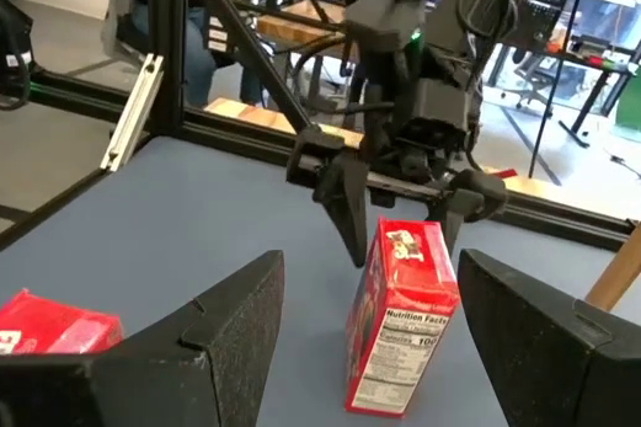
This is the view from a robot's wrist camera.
[request] Check the distance from my fingertips to the box near (x=35, y=326). Use cm. No need to be exact.
[reply] 13 centimeters
